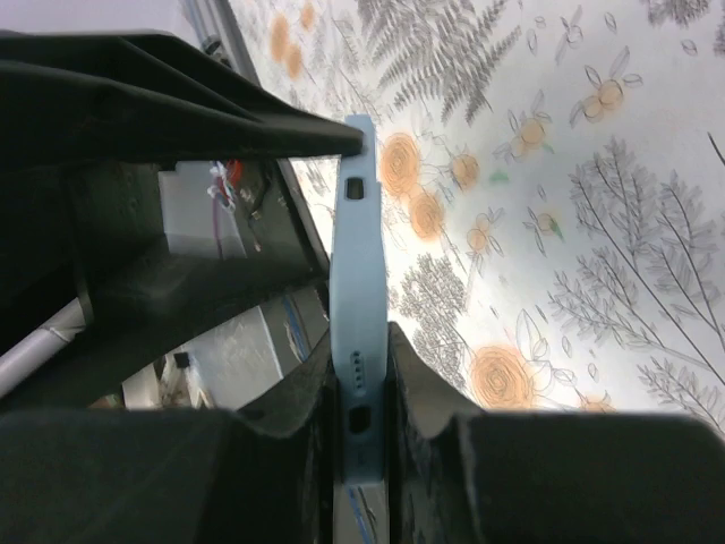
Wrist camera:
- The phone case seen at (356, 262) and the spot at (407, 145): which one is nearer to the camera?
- the phone case seen at (356, 262)
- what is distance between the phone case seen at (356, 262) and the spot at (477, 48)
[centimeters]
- 18.0 centimeters
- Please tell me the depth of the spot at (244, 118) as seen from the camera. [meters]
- 0.126 meters
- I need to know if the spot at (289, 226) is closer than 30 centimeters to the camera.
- no
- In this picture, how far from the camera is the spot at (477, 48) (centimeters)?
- 22.7 centimeters
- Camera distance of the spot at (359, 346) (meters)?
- 0.099 meters
